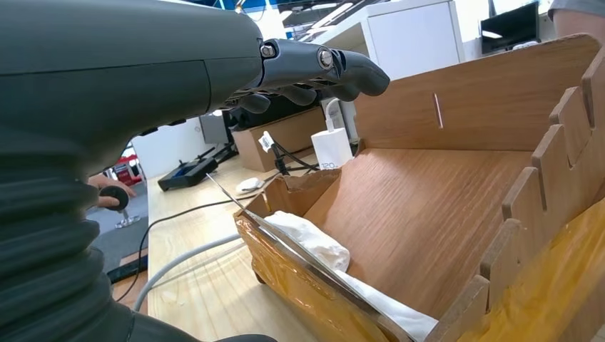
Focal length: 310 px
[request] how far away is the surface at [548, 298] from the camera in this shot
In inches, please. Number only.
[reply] 5.2
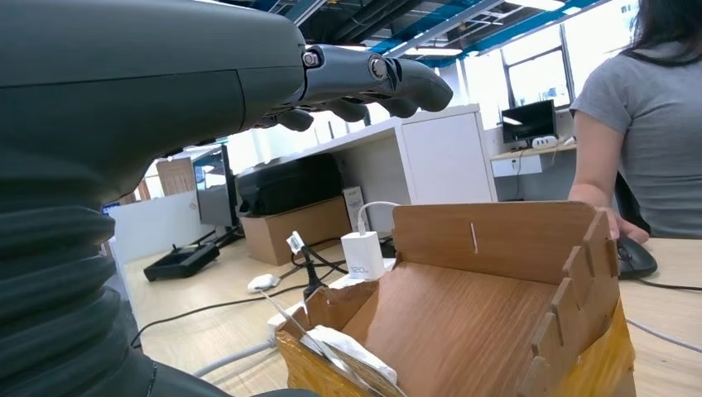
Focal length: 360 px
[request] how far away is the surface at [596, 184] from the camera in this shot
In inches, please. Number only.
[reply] 32.4
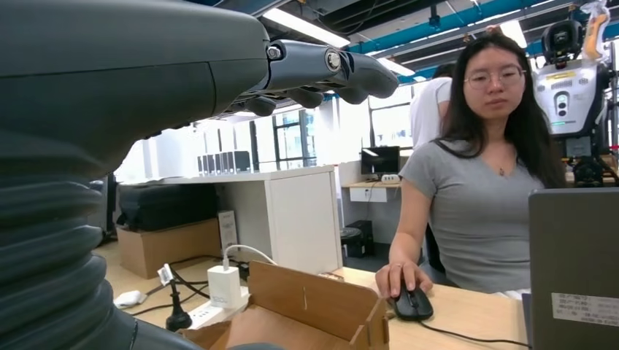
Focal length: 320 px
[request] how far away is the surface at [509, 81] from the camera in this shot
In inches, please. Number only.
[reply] 30.5
